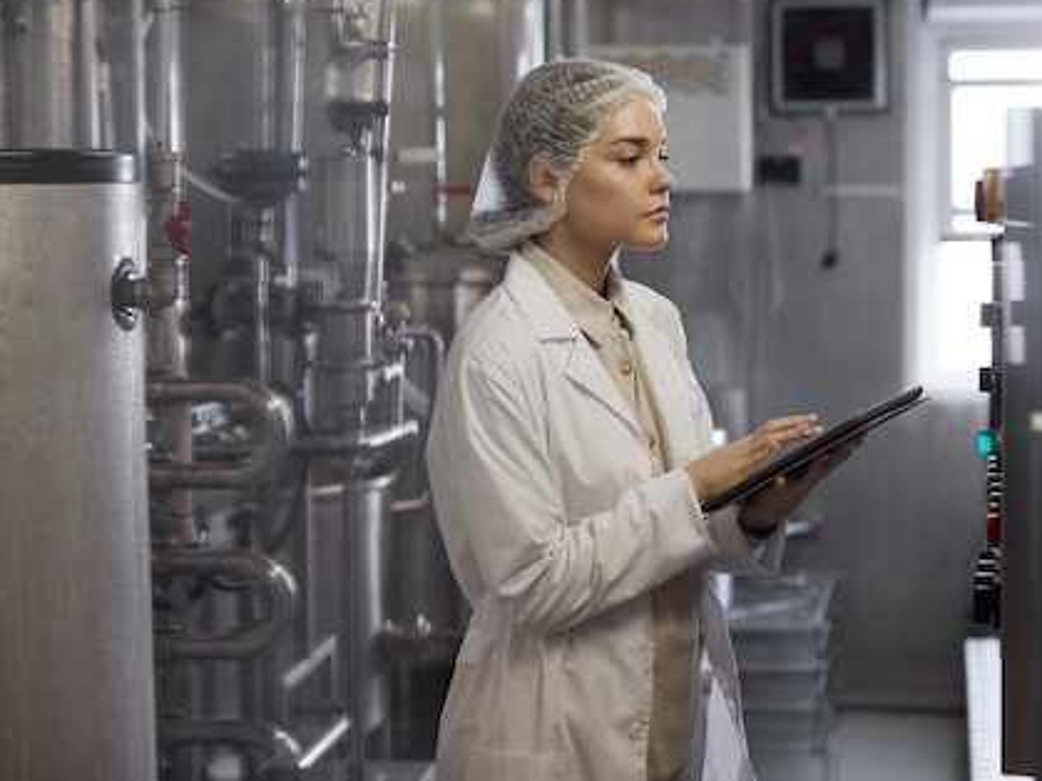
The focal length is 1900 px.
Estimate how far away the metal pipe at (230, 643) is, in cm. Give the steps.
Edge pixels: (154, 574), (292, 575)
Physical size: about 28.3 cm
Apparent size = sqrt((292 - 154)^2 + (575 - 574)^2) = 138 px
Depth = focal length * physical size / apparent size = 1900 * 28.3 / 138 = 389.6 cm
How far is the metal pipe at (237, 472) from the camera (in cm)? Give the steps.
Edge pixels: (149, 406), (292, 406)
Physical size: about 28.7 cm
Apparent size = 292 - 149 = 143 px
Depth = focal length * physical size / apparent size = 1900 * 28.7 / 143 = 381.3 cm
